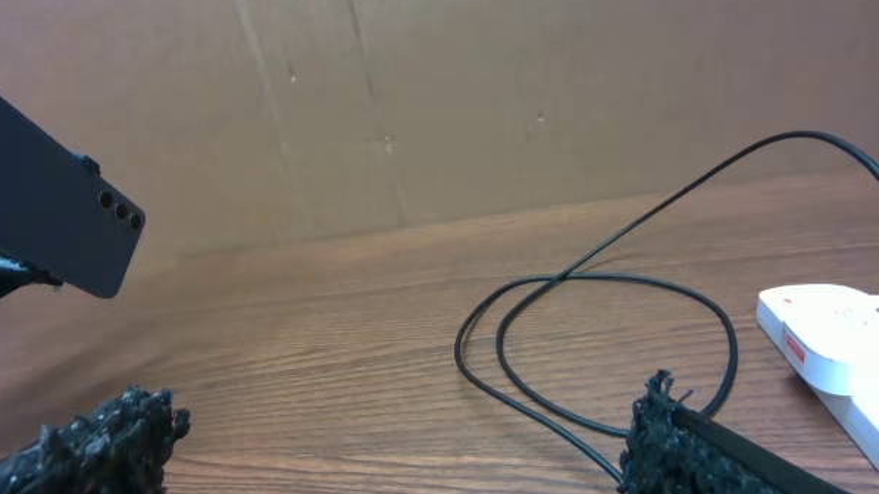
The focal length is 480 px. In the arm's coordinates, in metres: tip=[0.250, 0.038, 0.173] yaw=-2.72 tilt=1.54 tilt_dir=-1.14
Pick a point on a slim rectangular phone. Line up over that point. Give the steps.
Slim rectangular phone: pixel (31, 206)
Going straight down, the gripper lands: below the picture
Offset right in the picture ≈ -0.230 m
Offset up in the picture ≈ 0.196 m
Picture right, in the arm's axes = (cos(yaw), sin(yaw)) = (cos(-2.72), sin(-2.72)) = (-0.912, -0.409)
Picture up, in the arm's axes = (-sin(yaw), cos(yaw)) = (0.409, -0.912)
Move = offset right × picture right + offset up × picture up = -0.230 × (-0.912, -0.409) + 0.196 × (0.409, -0.912) = (0.290, -0.085) m
New position = tip + move = (0.250, 0.038) + (0.290, -0.085) = (0.540, -0.047) m
Distance to move = √(0.290² + (-0.085)²) = 0.302 m
Lined up to begin with (within 0.02 m)? 0.302 ≥ 0.02, so no
